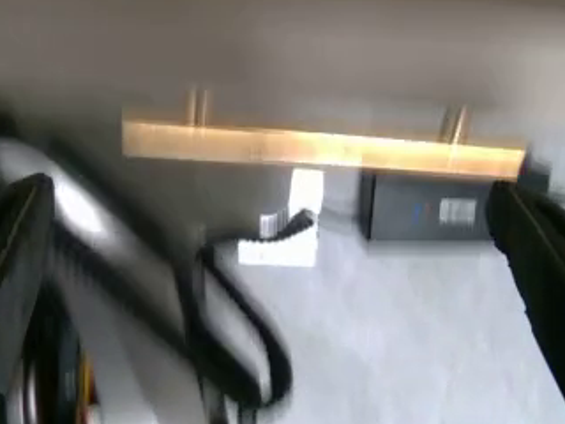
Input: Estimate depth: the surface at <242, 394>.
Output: 54.8 cm.
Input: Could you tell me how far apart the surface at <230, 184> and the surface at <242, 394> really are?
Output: 25.4 cm.
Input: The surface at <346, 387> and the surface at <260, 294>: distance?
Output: 20.9 cm.
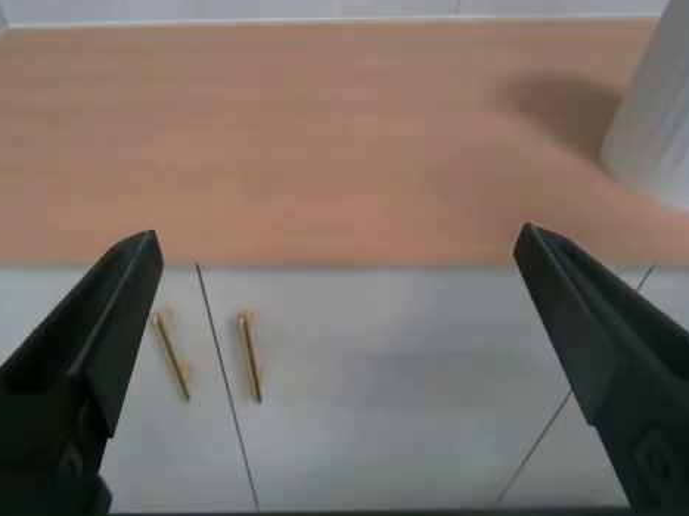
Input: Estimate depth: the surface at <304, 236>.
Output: 39.5 cm.
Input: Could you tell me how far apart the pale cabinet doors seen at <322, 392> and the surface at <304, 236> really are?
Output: 24.3 cm.
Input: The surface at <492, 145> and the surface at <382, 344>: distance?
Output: 23.8 cm.
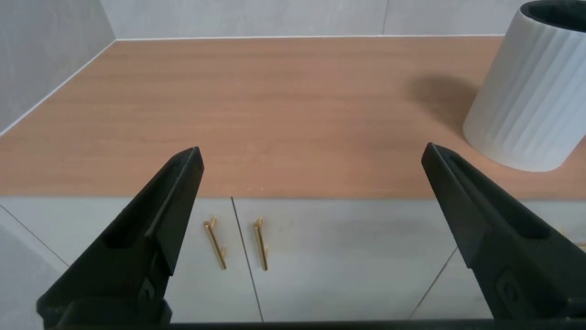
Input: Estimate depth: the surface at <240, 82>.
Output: 65.0 cm.
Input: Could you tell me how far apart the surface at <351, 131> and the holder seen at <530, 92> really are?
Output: 25.0 cm.
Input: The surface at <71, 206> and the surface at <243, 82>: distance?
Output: 39.1 cm.
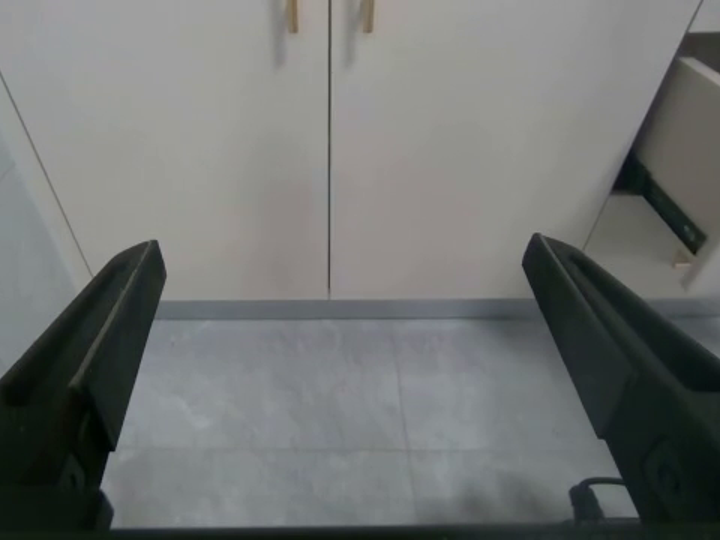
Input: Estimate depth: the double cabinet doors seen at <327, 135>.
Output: 64.1 cm.
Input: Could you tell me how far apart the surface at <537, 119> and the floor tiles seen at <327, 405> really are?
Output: 55.5 cm.
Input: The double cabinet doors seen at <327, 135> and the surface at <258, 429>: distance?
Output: 49.6 cm.
